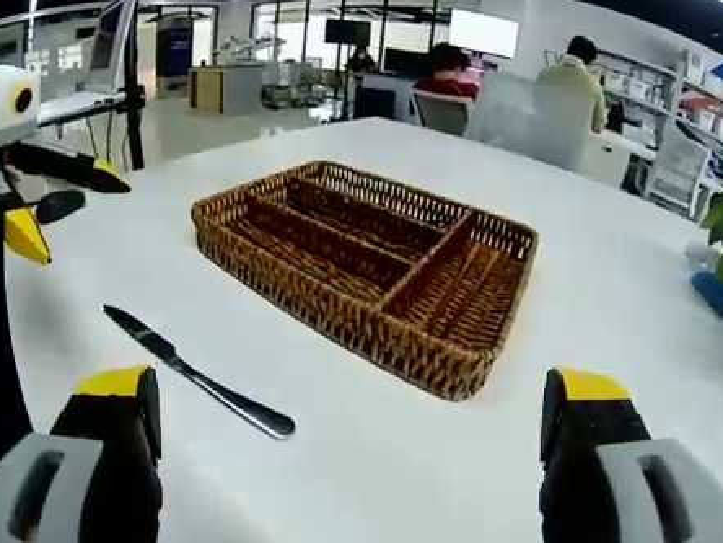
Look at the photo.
closest between the tray at x=368, y=264 and the knife at x=197, y=374: The knife.
closest between the point at x=362, y=111 and the point at x=285, y=191: The point at x=285, y=191.
closest between the point at x=375, y=313 and the point at x=557, y=51: The point at x=375, y=313.
